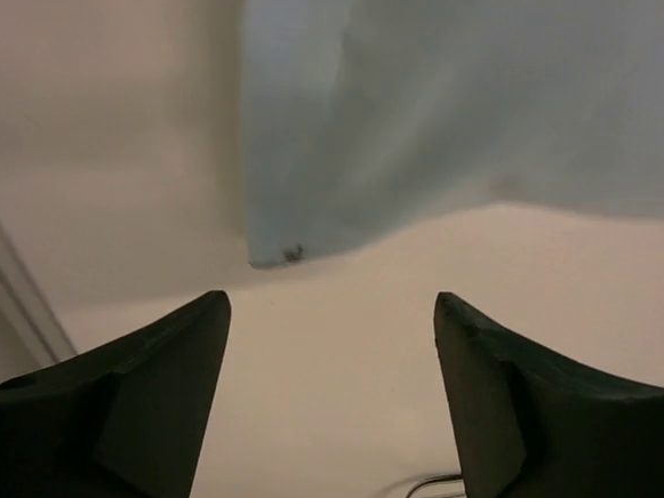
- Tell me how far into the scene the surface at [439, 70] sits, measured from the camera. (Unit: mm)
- 183 millimeters
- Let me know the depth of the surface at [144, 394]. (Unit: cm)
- 9.2 centimeters
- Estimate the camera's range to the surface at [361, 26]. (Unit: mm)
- 173 millimeters
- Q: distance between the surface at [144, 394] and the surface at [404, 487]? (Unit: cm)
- 31.6 centimeters
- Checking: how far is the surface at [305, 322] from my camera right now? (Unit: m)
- 0.253 meters
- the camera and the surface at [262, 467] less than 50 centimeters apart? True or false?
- true
